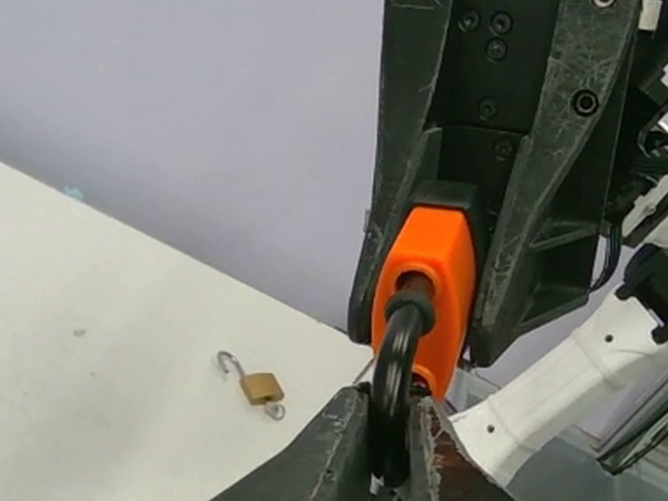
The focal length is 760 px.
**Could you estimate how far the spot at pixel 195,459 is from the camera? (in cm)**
69.6cm

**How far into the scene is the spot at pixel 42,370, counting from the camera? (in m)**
0.711m

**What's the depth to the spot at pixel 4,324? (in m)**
0.734m

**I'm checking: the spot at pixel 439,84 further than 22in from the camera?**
nope

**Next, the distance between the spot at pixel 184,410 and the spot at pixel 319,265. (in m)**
0.272m

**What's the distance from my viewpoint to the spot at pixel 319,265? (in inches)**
36.7in

